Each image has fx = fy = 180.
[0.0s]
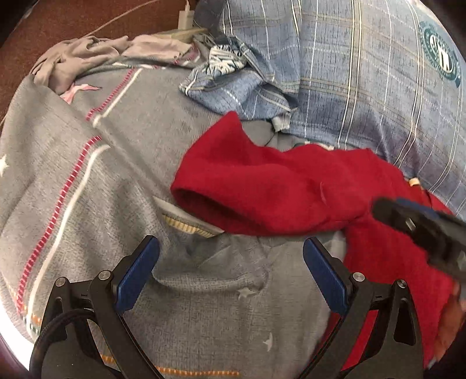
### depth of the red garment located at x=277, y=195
~15.2 cm.

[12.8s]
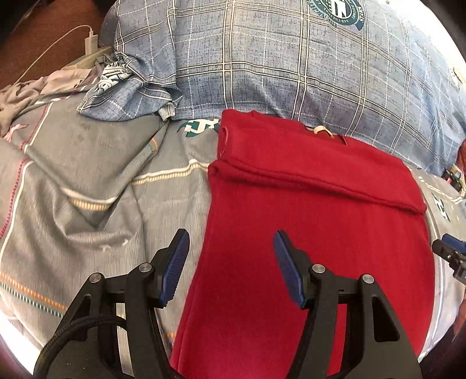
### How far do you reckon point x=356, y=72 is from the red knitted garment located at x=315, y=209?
~32.8 cm.

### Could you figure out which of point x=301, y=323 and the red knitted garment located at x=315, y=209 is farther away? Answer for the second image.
The red knitted garment located at x=315, y=209.

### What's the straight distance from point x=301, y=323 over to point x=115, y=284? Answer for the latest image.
~15.2 cm.

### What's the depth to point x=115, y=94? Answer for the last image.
~22.5 cm.

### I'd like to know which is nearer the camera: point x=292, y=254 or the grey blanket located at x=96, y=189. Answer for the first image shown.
The grey blanket located at x=96, y=189.

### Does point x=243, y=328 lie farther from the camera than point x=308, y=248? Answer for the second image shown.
No.

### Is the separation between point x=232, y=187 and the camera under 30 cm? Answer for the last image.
Yes.

